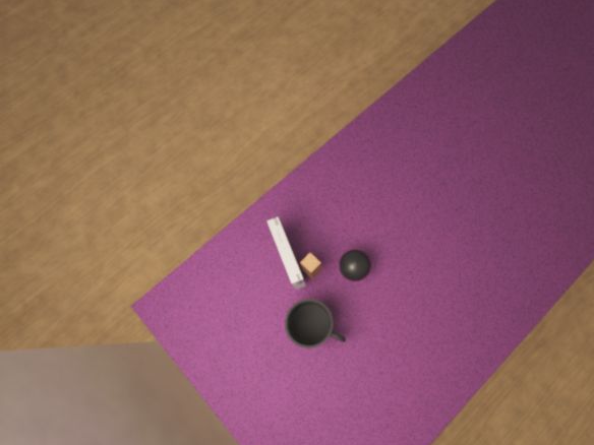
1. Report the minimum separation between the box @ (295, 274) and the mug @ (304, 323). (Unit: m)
0.031
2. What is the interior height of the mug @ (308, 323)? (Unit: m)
0.072
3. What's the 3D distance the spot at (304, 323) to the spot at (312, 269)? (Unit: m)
0.128
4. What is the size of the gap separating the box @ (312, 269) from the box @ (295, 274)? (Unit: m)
0.007
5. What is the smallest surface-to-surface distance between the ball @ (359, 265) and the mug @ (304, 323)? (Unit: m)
0.069
